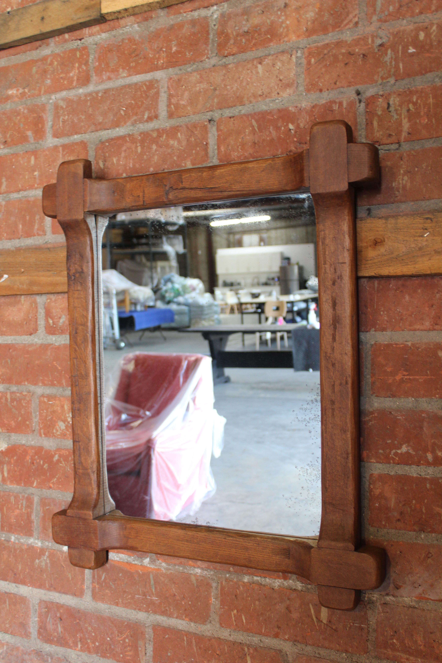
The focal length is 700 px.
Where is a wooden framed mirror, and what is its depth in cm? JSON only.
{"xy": [338, 363], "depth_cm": 72.3}
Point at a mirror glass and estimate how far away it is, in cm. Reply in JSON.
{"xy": [213, 365], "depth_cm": 84.5}
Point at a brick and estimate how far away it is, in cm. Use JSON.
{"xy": [291, 616], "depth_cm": 77.1}
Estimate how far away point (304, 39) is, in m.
0.739
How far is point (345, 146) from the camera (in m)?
0.694
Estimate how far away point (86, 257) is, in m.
0.828
